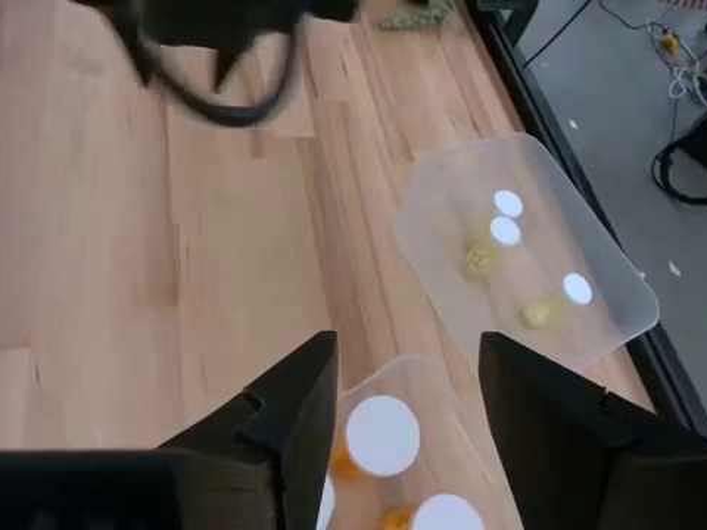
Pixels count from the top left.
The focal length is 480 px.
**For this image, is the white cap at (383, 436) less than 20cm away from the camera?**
No.

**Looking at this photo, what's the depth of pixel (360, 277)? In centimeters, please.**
The depth is 40.4cm.

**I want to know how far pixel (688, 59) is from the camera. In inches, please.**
The depth is 103.2in.

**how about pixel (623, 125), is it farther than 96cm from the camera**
Yes.

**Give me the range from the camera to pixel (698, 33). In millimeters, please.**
Roughly 2822mm.

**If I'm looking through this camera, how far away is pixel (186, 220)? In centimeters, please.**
Maybe 39.0cm.

